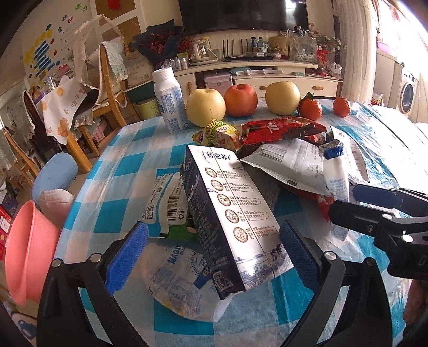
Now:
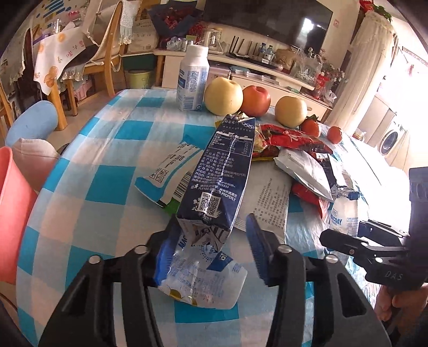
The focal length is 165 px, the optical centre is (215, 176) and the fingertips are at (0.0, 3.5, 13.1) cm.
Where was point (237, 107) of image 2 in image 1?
[222, 113]
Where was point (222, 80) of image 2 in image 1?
[196, 92]
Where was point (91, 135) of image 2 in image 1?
[96, 178]
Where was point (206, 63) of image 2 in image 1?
[175, 82]
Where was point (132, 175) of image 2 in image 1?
[126, 206]
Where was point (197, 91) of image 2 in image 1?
[178, 111]
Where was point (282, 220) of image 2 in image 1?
[270, 227]
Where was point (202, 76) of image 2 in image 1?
[175, 96]
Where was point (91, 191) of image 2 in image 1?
[97, 225]
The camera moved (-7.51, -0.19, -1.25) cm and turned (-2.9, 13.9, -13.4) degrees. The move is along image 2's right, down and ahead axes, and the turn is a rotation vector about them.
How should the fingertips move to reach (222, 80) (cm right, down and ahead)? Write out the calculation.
In image 1: (196, 92)
Lens distortion: noticeable, but triangulation still works here
Corrected for the turn = (196, 92) rotated by (2.9, -13.9, 13.4) degrees = (176, 70)
Disparity in x = 176 - 222 = -46 px
Pixels from centre = 176 - 215 = -39 px
Depth = (focal length * move right - pixels from centre * move ahead) / disparity = (165 * (-7.51) - (-39) * (-1.25)) / (-46) = (-1239.15 - 48.75) / (-46) = -1287.9 / (-46) = 28.0 cm
Right of the camera ~ 1.4 cm
Down from the camera ~ -18.7 cm
From the fingertips = (right, down, depth) - fingertips = (1.4, -18.7, 28.0) - (0.0, 3.5, 13.1) = (1.4, -22.2, 14.9) cm
Would closing now pinch that exact spot? no
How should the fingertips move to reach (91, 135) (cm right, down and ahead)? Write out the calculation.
In image 1: (96, 178)
Lens distortion: too large to triangulate
Depth by eye ~ 21.1 cm
Right of the camera ~ -20.5 cm
Down from the camera ~ -6.8 cm
From the fingertips = (right, down, depth) - fingertips = (-20.5, -6.8, 21.1) - (0.0, 3.5, 13.1) = (-20.5, -10.3, 8.0) cm
Would closing now pinch that exact spot? no
